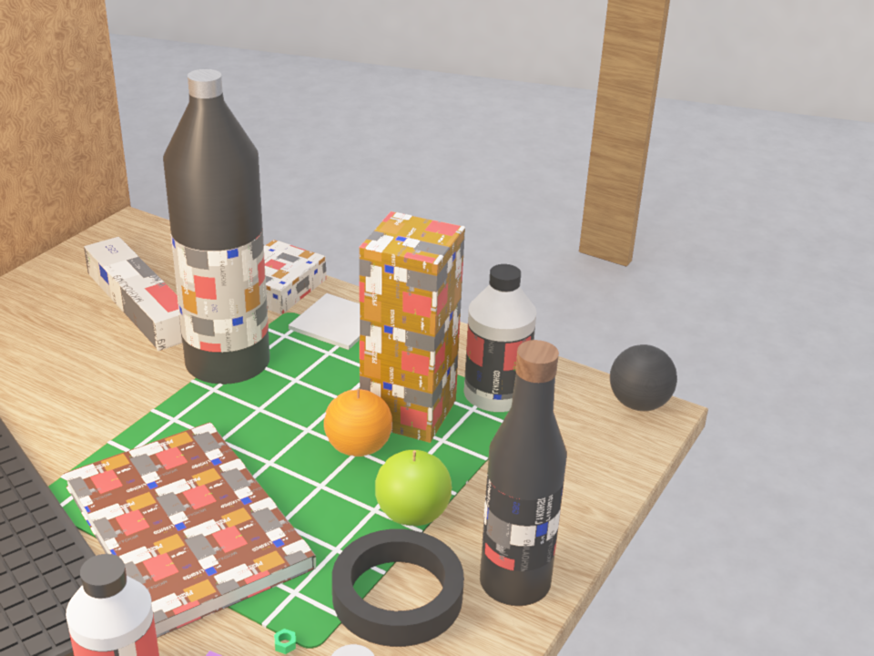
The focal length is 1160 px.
What is the true length of the box near <411, 320>, not its size in pixels? Tell me briefly. The estimate for the length of the box near <411, 320> is 0.212 m.
What would you say the width of the bottle near <524, 485> is? Tell me briefly. The width of the bottle near <524, 485> is 0.058 m.
For a two-finger grasp, how wide is the roll of tape near <397, 621>? Tell me briefly. The breadth of the roll of tape near <397, 621> is about 0.103 m.
distance the box near <411, 320> and the bottle near <524, 485>
Tell me briefly. Taking depth into account, the box near <411, 320> and the bottle near <524, 485> are 0.227 m apart.
the ball near <643, 377> how wide
Tell me briefly. Width-wise, the ball near <643, 377> comes in at 0.064 m.
Let me know the depth of the box near <411, 320>. Tell me briefly. The depth of the box near <411, 320> is 1.037 m.
